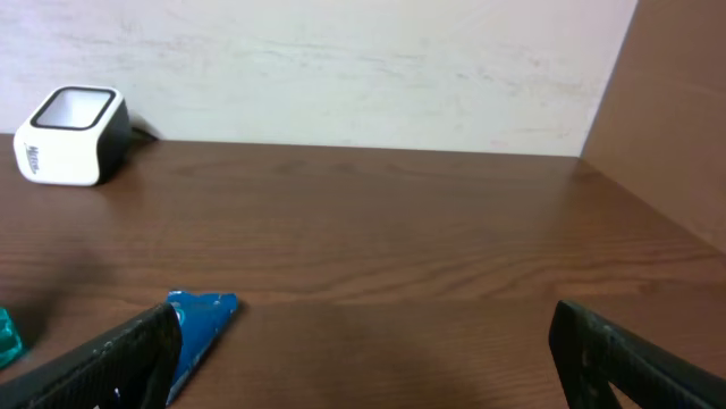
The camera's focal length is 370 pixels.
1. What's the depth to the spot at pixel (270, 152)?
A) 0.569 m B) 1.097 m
A)
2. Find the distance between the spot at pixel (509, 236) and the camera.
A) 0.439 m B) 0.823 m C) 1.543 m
A)
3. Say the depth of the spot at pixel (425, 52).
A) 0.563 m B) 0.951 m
A)
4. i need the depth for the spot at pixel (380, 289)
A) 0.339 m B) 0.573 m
A)
